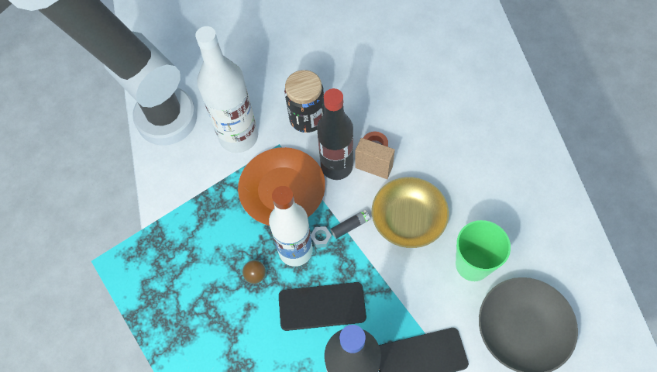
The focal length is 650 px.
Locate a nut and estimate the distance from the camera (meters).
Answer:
(319, 231), 1.125 meters

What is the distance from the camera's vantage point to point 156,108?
45.20 inches

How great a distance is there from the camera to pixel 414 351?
1035 millimetres

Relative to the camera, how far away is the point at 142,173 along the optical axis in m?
1.198

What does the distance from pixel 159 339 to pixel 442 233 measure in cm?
51.2

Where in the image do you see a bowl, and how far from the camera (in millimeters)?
[410,212], 1142 millimeters

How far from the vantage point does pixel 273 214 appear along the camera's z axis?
97.7 centimetres

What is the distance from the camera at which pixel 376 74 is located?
1.274m

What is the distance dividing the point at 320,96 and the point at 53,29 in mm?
1481

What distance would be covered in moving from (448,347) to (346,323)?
0.169 m

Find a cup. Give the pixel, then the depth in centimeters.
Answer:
(481, 249), 110.1 centimeters

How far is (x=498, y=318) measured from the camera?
1.058 meters

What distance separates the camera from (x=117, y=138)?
6.668 ft

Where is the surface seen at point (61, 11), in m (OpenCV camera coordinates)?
(-0.354, -0.232, 0.857)

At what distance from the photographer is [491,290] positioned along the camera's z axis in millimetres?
1044

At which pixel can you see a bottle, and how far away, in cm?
[335, 137], 104.5 cm

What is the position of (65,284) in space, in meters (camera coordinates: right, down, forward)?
(-0.748, 0.279, 1.835)

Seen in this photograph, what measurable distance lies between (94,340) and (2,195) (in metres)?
0.563

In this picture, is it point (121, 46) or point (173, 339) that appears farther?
point (173, 339)

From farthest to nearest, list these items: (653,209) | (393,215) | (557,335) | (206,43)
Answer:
(653,209)
(393,215)
(557,335)
(206,43)
